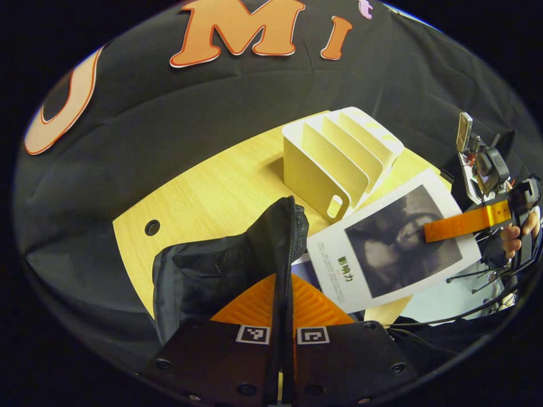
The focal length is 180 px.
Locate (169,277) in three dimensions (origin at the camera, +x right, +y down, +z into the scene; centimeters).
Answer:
(-21.0, 16.9, 29.9)

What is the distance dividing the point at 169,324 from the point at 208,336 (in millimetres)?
299

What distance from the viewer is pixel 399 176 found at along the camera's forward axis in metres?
0.55

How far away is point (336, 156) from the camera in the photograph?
397 millimetres

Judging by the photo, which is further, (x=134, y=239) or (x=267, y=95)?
(x=267, y=95)

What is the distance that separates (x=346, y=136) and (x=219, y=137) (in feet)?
1.30

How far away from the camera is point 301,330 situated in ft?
0.21

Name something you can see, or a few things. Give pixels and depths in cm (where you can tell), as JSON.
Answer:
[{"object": "white book", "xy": [390, 243]}, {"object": "cream bookshelf", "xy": [339, 158], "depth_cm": 39.0}, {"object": "wooden table", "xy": [203, 192], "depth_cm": 51.2}, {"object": "black schoolbag", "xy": [215, 271], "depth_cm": 32.8}, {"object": "blue-covered book", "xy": [304, 271]}]

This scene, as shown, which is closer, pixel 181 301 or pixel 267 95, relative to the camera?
pixel 181 301

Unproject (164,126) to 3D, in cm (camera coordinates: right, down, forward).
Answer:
(-28.8, -23.3, 38.2)

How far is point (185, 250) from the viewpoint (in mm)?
352

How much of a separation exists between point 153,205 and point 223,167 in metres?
0.27

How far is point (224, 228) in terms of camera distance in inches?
17.25

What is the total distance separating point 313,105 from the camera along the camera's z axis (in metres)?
0.69

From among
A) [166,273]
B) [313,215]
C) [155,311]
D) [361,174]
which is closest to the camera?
[155,311]

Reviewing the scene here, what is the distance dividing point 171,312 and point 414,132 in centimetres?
159.5

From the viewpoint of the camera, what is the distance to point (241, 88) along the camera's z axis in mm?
426

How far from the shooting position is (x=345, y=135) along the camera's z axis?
418mm
